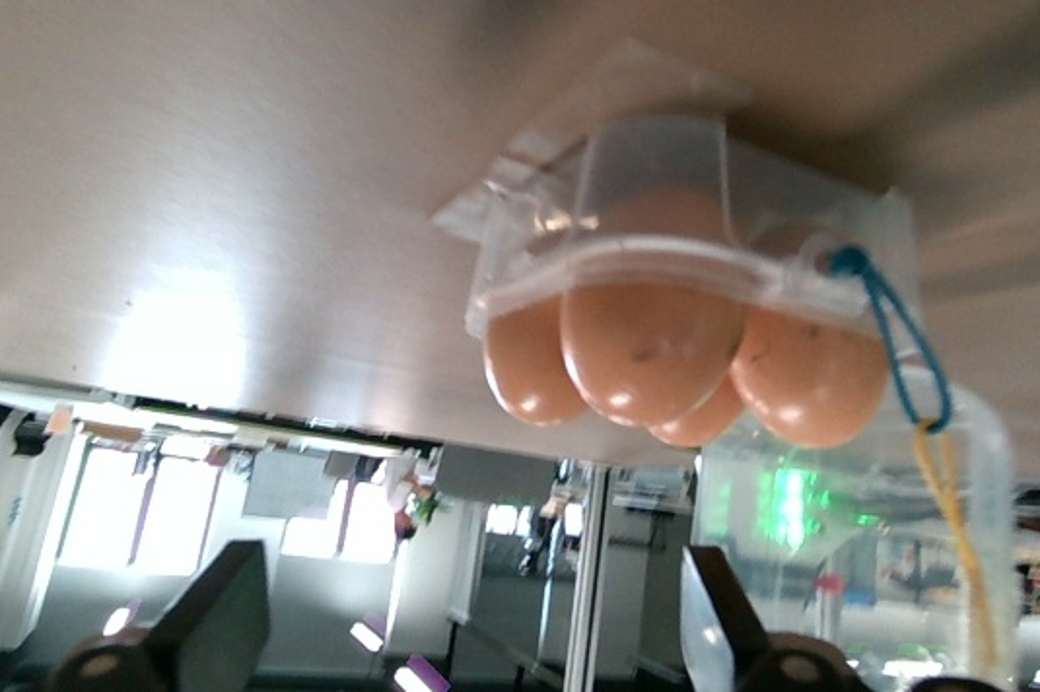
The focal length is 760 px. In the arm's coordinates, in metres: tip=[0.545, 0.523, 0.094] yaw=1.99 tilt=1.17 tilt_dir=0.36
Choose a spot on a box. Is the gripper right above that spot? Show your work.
Box: pixel (547, 199)
Going straight down, the gripper lands at: (523, 265)
Offset right in the picture ≈ 0.003 m
Offset up in the picture ≈ -0.003 m
Picture right, in the arm's axes = (cos(yaw), sin(yaw)) = (cos(1.99), sin(1.99)) = (-0.407, 0.913)
Picture up, in the arm's axes = (-sin(yaw), cos(yaw)) = (-0.913, -0.407)
Move = offset right * picture right + offset up * picture up = 0.003 * (-0.407, 0.913) + (-0.003) * (-0.913, -0.407) = (0.002, 0.004) m
New position = tip + move = (0.545, 0.523) + (0.002, 0.004) = (0.547, 0.527) m
Distance to move = sqrt(0.002^2 + 0.004^2) = 0.004 m
Lined up (within 0.02 m)? 0.004 < 0.02, so yes
